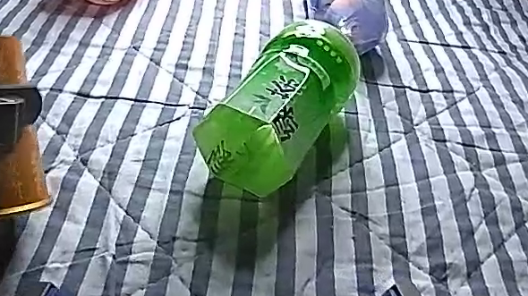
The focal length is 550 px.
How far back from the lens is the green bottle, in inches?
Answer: Approximately 11.7 in.
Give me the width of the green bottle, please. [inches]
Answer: Approximately 2.1 in.
